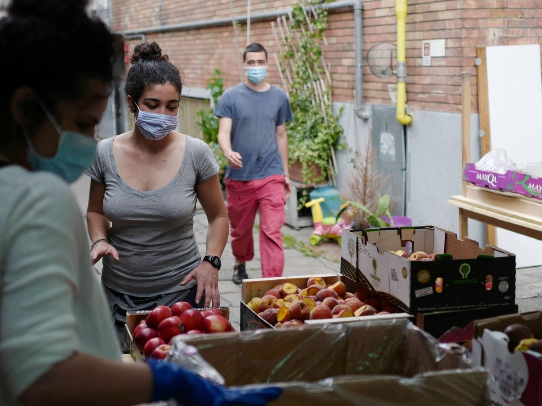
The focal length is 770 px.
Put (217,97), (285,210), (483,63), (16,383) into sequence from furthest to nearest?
(217,97), (285,210), (483,63), (16,383)

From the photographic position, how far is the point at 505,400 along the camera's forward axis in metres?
2.09

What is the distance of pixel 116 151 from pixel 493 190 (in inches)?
109

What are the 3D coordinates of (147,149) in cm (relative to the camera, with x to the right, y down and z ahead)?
(-51, -22, 319)

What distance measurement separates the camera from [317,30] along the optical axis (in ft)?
30.0

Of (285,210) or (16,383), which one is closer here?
(16,383)

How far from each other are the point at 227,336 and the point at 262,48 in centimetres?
478

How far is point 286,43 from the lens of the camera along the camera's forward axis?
9857mm

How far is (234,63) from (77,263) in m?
10.9

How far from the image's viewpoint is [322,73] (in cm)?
944

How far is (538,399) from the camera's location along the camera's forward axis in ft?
6.47

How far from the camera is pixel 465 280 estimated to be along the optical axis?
2831 millimetres

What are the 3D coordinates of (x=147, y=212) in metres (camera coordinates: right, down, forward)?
(-0.49, 0.04, 3.09)

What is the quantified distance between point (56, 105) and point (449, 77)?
608cm

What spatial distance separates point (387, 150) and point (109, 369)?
7.02 metres

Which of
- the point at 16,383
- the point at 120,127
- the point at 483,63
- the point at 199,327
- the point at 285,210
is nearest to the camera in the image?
the point at 16,383

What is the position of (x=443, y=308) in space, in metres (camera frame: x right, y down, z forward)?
(0.63, 0.39, 2.82)

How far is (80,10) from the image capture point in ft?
4.74

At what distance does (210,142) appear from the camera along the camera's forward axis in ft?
36.6

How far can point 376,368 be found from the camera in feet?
7.44

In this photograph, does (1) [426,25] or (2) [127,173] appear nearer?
(2) [127,173]

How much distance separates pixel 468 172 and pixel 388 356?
10.4ft

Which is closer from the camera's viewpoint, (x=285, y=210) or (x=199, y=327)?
(x=199, y=327)
